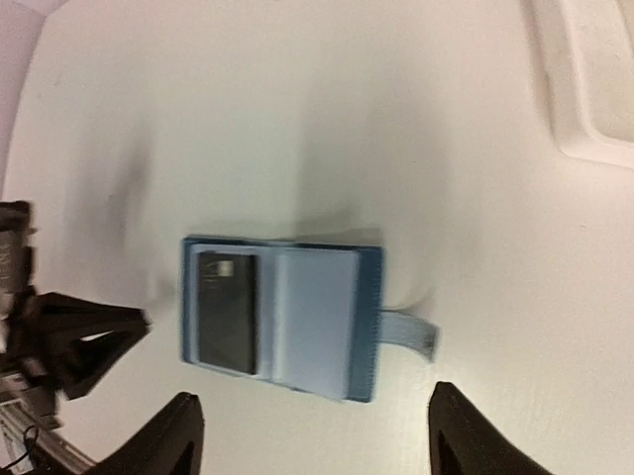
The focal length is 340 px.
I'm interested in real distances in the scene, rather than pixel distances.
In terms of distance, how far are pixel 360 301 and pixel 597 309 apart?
164 millimetres

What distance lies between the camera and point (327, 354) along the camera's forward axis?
0.683 ft

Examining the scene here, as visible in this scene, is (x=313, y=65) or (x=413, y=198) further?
(x=313, y=65)

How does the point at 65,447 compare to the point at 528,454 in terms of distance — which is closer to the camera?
the point at 528,454

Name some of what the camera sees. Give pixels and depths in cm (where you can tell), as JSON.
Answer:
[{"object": "dark credit card marked VIP", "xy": [228, 312], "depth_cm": 23.3}, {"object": "dark-blue card holder", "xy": [369, 317], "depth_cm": 20.7}, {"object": "long white tray", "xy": [594, 89]}]

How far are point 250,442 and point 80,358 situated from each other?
0.148 m

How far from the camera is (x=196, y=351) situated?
0.243 m

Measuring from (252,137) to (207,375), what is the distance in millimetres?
194

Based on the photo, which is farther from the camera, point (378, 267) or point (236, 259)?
point (236, 259)

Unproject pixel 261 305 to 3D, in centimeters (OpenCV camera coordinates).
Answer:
(-3.3, 4.6, 22.7)

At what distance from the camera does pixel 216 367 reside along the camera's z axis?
23.6 centimetres

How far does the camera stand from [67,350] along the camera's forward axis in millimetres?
184

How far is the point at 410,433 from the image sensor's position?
0.665ft

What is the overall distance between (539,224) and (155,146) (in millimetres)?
313

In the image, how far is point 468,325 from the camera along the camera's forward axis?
196mm

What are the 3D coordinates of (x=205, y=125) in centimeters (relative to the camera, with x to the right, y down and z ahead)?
(-8.7, -9.4, 26.5)

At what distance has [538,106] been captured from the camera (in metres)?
0.183

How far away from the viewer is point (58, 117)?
353 millimetres
